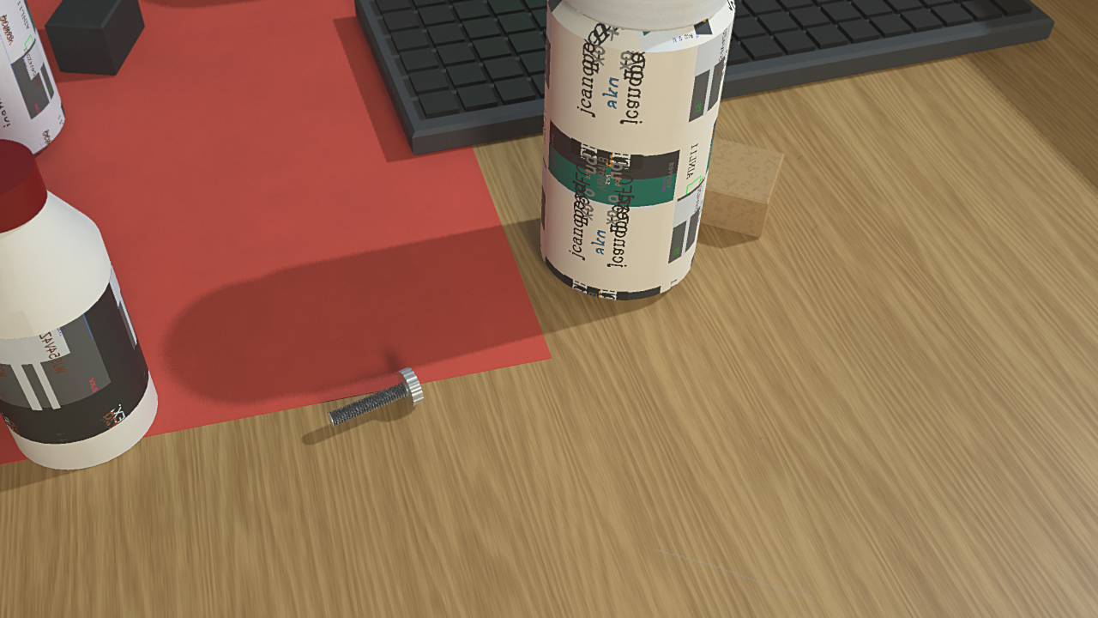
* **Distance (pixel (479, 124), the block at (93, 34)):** 19.9 centimetres
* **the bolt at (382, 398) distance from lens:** 40.9 centimetres
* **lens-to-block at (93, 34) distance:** 54.4 centimetres
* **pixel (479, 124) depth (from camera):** 52.2 centimetres
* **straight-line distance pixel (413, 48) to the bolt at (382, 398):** 22.2 centimetres
